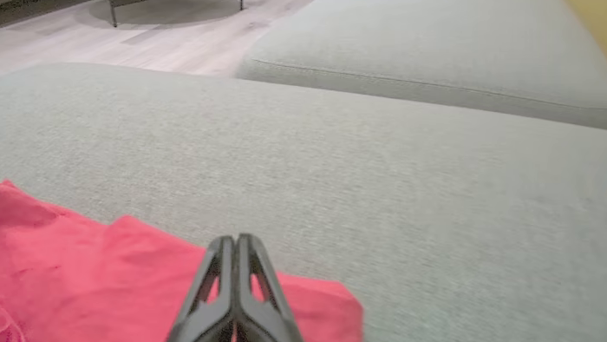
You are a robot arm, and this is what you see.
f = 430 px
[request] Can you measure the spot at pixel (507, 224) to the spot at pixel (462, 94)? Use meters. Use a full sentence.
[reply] The estimated distance from the spot at pixel (462, 94) to the spot at pixel (507, 224) is 0.383 m.
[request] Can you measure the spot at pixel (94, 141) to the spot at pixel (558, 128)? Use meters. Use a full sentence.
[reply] The estimated distance from the spot at pixel (558, 128) to the spot at pixel (94, 141) is 0.393 m.
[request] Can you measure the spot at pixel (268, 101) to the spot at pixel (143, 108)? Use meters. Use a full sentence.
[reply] The estimated distance from the spot at pixel (143, 108) to the spot at pixel (268, 101) is 0.120 m.
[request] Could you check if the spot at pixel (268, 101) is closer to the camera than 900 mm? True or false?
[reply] True.
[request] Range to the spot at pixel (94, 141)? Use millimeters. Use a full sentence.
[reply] Measured from the camera, the spot at pixel (94, 141) is 334 mm away.
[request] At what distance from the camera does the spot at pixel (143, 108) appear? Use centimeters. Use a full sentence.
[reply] Relative to the camera, the spot at pixel (143, 108) sits at a depth of 39.0 cm.
